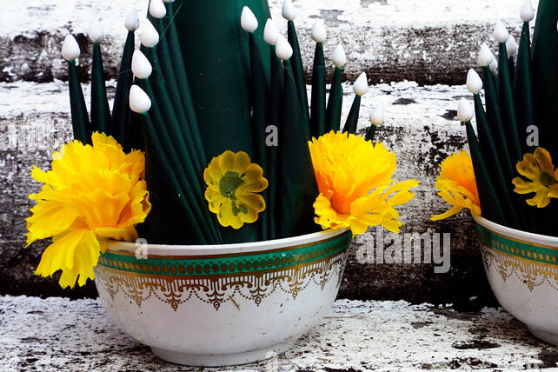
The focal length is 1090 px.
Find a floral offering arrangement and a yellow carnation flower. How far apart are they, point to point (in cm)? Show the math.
Floral offering arrangement: at (209, 98), depth: about 53.9 cm
Yellow carnation flower: at (86, 206), depth: about 52.3 cm
Offset across the image: about 7.8 cm
Depth offset = 53.9 - 52.3 = 1.6 cm
Distance = sqrt(offset across the image^2 + depth offset^2) = sqrt(7.8^2 + 1.6^2) = 8.0 cm
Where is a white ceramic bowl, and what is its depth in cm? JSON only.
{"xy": [221, 295], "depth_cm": 53.9}
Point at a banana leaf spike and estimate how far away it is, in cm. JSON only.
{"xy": [257, 109], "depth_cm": 54.4}
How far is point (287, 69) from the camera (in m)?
0.53
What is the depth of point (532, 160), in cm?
57.4
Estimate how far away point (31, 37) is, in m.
0.76
